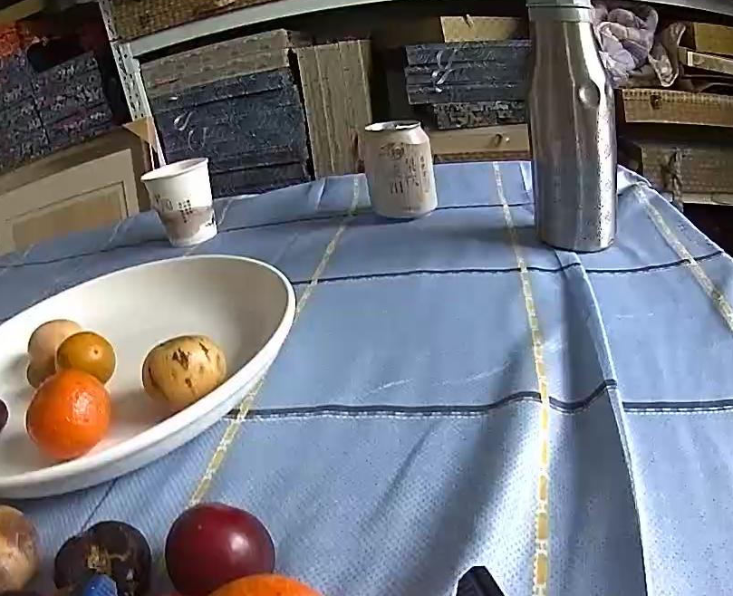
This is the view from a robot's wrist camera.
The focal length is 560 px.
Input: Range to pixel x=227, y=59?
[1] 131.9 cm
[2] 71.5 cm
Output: 1
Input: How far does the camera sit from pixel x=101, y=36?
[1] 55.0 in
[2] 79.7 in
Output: 1
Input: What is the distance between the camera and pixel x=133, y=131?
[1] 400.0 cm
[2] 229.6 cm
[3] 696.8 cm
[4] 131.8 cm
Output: 4
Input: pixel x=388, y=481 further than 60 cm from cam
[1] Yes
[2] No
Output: 2
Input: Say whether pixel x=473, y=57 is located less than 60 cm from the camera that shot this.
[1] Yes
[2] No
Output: 2
